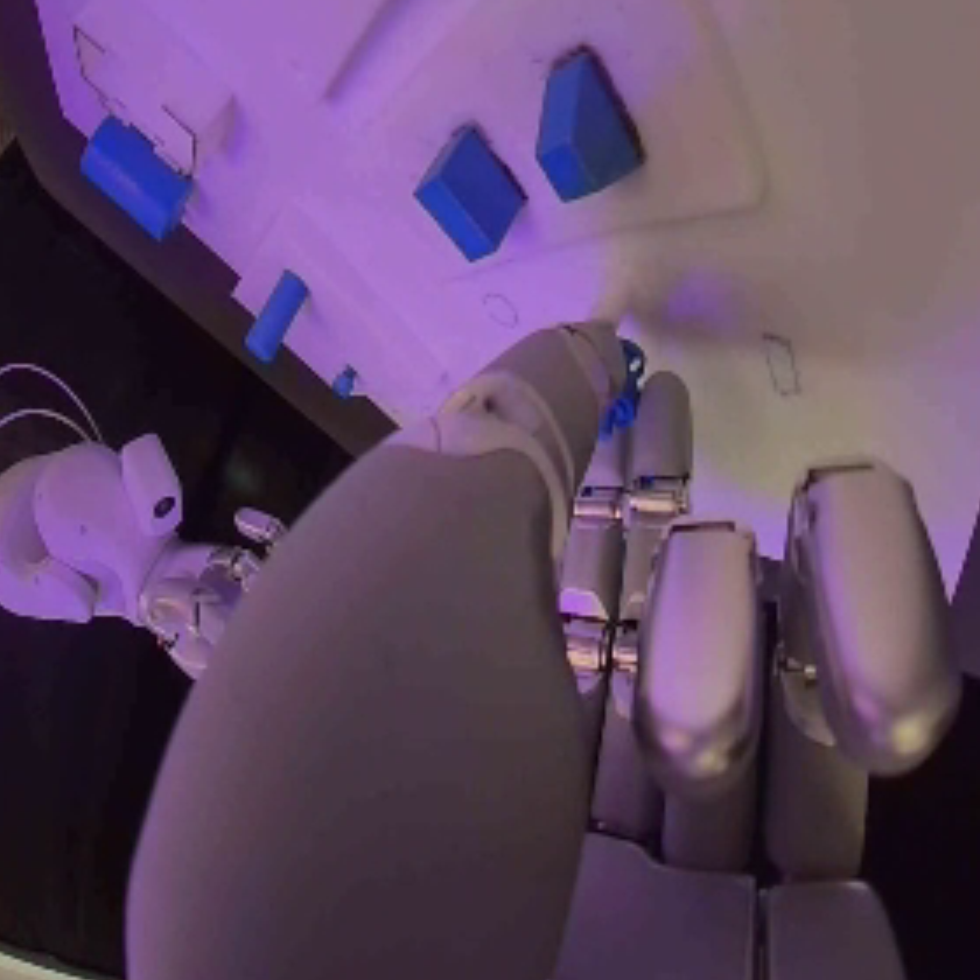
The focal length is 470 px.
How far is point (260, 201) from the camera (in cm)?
19.2
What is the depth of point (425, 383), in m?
0.267
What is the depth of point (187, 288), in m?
0.440
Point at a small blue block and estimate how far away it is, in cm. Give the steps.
Position in the image: (467, 194)
Opposite edges: (440, 156), (505, 234)
Size in pixels = sqrt((505 - 440)^2 + (234 - 156)^2) = 102 px
Physical size: about 2.2 cm
Distance from the camera = focal length * physical size / size in pixels = 470 * 2.2 / 102 = 10.1 cm
